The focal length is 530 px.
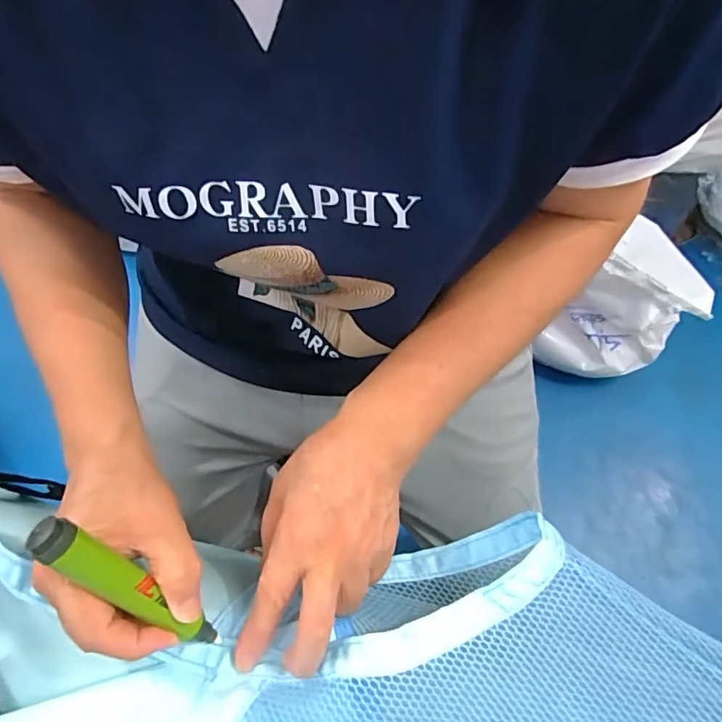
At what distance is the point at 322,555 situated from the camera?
0.276 metres

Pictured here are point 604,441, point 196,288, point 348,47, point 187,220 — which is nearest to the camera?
point 348,47

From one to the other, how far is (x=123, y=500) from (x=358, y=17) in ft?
0.788

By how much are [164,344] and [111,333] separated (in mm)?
167

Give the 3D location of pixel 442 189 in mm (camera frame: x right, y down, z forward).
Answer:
(35, -74, 227)

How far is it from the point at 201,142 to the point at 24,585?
261mm

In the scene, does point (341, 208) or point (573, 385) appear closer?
point (341, 208)

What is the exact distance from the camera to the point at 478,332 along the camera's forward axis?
30.6 cm

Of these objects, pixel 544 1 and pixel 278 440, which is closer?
pixel 544 1

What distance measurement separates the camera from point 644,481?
981 millimetres

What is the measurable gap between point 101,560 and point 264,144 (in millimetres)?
200

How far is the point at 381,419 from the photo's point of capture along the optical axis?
11.73 inches

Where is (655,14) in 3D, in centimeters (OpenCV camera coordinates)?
(9.7, -11.4, 17.4)

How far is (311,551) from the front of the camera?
0.276 metres

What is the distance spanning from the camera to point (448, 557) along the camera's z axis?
13.58 inches

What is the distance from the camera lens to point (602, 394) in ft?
3.464

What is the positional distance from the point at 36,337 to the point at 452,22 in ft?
0.911

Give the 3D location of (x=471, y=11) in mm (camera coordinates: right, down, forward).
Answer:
(37, -118, 179)

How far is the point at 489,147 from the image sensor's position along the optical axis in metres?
0.218

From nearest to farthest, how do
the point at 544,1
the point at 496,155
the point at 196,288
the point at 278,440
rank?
1. the point at 544,1
2. the point at 496,155
3. the point at 196,288
4. the point at 278,440

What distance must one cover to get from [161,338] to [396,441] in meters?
0.277

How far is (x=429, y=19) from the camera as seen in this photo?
18.2 cm

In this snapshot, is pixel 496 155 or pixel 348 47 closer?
pixel 348 47
